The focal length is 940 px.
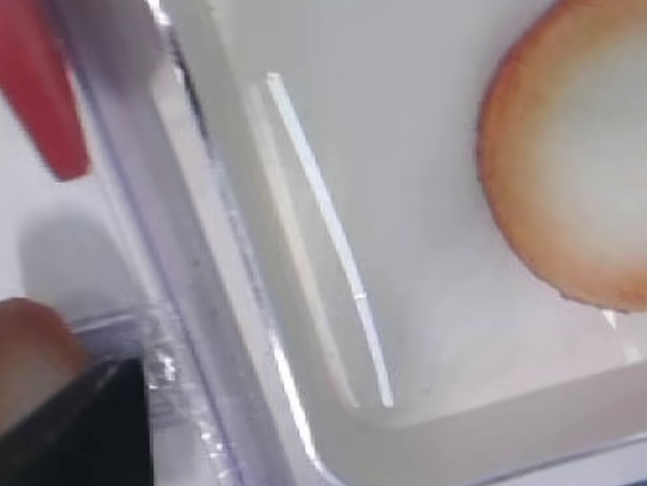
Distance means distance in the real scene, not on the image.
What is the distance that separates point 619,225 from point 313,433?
0.11 metres

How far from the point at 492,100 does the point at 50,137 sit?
0.392 feet

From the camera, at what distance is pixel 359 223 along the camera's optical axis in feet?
0.88

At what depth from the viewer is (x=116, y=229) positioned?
0.875 feet

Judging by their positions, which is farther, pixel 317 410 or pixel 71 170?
pixel 317 410

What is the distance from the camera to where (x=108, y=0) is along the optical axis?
0.789 ft

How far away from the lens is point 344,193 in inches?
10.44

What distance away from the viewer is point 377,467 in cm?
28.6

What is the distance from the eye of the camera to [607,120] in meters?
0.26

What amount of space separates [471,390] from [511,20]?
0.381ft

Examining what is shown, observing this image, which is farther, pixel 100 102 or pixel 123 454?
pixel 100 102

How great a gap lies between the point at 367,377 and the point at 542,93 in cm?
10.3

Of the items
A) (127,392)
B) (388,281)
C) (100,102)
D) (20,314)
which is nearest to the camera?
(127,392)

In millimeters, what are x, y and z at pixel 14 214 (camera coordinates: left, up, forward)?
(83, 8, 264)

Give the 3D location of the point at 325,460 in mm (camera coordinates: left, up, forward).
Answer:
(-1, -63, 280)

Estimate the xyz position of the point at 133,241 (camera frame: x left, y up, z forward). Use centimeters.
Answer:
(5.3, 0.1, 26.8)

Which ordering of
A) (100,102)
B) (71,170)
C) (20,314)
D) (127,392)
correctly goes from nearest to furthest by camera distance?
1. (127,392)
2. (71,170)
3. (20,314)
4. (100,102)

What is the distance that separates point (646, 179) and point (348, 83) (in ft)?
0.30

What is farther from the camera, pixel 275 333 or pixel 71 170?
pixel 275 333

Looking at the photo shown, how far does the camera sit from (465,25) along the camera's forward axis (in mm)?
248

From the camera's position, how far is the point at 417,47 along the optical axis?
0.25 metres

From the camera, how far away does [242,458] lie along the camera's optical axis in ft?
0.98
